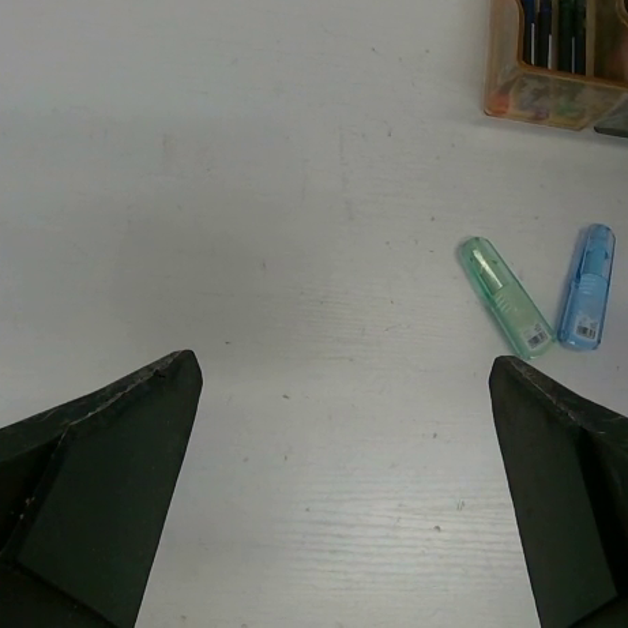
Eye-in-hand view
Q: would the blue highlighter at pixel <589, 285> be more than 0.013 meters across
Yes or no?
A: Yes.
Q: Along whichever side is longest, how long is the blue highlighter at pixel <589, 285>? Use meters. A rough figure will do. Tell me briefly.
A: Maybe 0.09 meters.
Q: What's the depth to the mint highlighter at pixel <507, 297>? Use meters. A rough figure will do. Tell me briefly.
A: It's 0.34 meters away.
